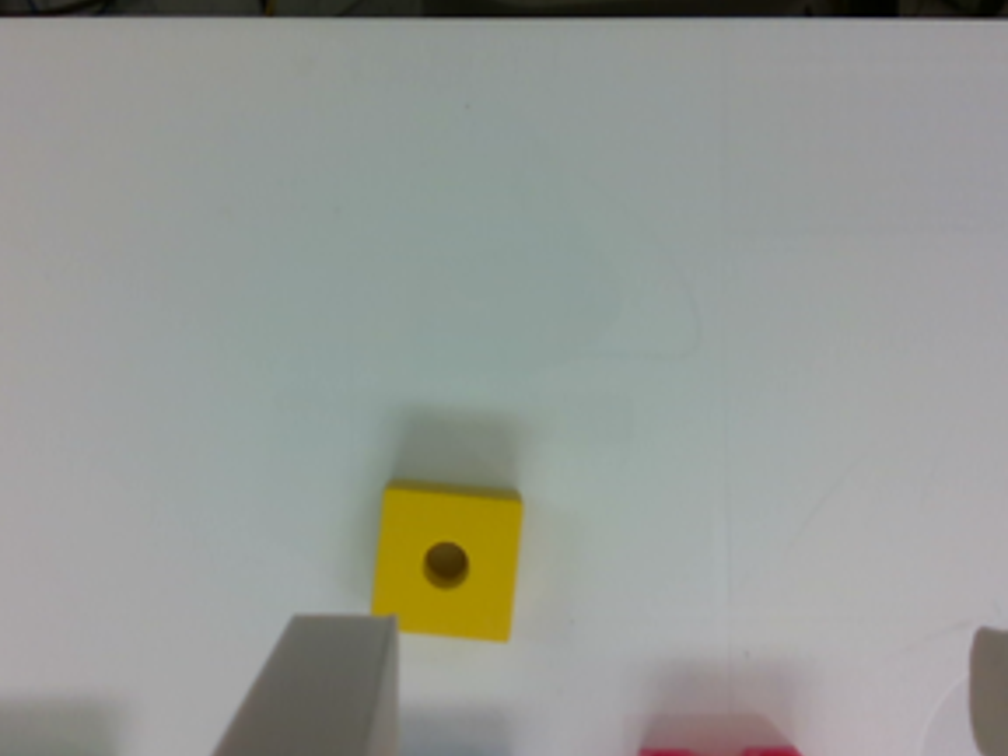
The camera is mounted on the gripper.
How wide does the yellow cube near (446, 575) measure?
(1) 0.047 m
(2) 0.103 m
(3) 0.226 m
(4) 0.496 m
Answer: 1
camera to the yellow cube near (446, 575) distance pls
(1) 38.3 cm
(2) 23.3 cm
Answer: 1
